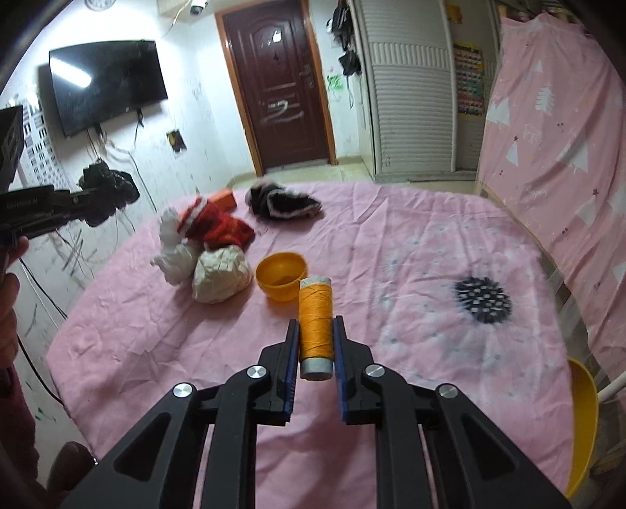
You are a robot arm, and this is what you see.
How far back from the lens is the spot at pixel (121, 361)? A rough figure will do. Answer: ~0.16 metres
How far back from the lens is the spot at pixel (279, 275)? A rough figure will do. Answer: ~0.20 metres
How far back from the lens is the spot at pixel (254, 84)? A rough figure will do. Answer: ~1.85 metres
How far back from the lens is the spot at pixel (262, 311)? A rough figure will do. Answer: ~0.18 metres
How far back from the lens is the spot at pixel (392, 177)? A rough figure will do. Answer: ~1.93 metres
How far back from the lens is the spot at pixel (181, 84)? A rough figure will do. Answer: ~1.37 metres
